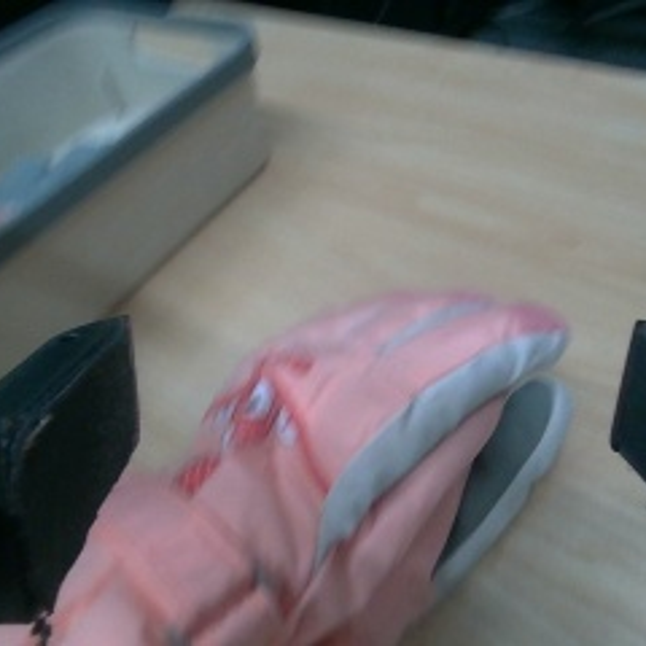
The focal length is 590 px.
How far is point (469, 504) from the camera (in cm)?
19.9
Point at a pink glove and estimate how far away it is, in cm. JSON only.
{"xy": [386, 423], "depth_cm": 16.4}
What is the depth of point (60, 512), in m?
0.069
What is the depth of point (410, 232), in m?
0.345
